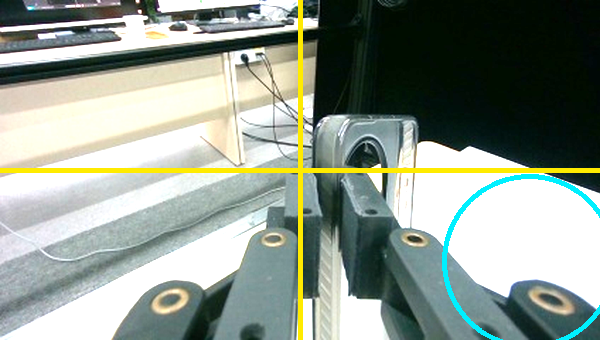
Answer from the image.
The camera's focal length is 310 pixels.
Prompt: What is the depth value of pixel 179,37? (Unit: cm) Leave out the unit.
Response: 137

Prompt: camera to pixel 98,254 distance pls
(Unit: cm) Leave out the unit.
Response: 133

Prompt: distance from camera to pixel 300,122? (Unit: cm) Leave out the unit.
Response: 234

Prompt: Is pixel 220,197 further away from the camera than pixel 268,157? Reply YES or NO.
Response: NO

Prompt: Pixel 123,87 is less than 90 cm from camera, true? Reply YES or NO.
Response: NO

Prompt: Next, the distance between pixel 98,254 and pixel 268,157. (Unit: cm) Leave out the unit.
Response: 103

